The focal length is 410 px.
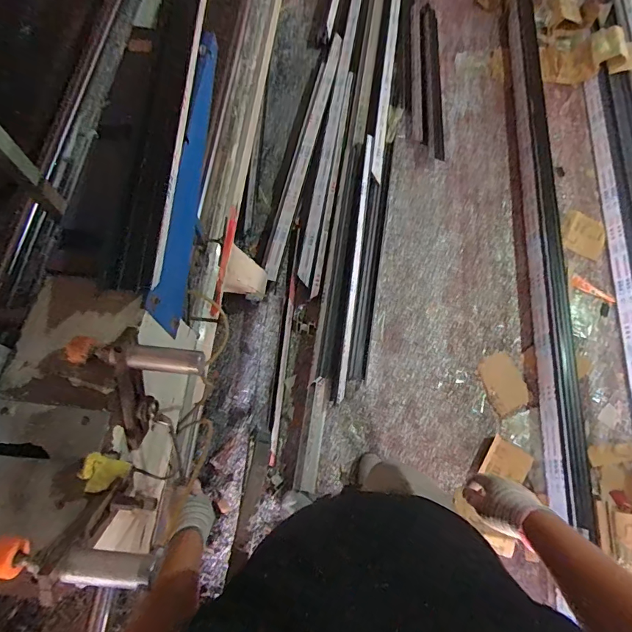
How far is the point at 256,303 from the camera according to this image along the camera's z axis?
1.596 meters

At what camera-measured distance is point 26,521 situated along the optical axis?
548mm

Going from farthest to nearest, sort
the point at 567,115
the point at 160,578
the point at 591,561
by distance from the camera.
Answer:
the point at 567,115
the point at 160,578
the point at 591,561

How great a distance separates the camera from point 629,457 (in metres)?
1.469

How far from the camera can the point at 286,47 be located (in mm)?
2180

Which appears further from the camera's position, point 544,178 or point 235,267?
point 544,178

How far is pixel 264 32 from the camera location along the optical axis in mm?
1532

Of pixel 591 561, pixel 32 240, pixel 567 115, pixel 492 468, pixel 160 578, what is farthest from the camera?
pixel 567 115

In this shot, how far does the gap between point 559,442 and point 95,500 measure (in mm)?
1435

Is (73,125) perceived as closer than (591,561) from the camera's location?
No

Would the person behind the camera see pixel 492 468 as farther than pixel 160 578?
Yes

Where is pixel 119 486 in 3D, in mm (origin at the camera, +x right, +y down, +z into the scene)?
(-289, 251, 603)

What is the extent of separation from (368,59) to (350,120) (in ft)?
1.440

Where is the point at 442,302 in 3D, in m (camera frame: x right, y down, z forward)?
(0.524, -0.056, 1.696)

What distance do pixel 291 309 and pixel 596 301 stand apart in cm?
125.3

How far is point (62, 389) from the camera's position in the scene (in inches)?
23.94

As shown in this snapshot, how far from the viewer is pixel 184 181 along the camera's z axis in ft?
2.597

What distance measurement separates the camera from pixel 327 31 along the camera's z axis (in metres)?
2.121

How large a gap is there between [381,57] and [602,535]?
226.1 cm

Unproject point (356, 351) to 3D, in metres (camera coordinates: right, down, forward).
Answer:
(0.152, 0.136, 1.561)

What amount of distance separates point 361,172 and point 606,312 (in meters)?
1.169

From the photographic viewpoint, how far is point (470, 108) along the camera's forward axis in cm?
207.1

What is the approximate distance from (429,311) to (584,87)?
1498mm
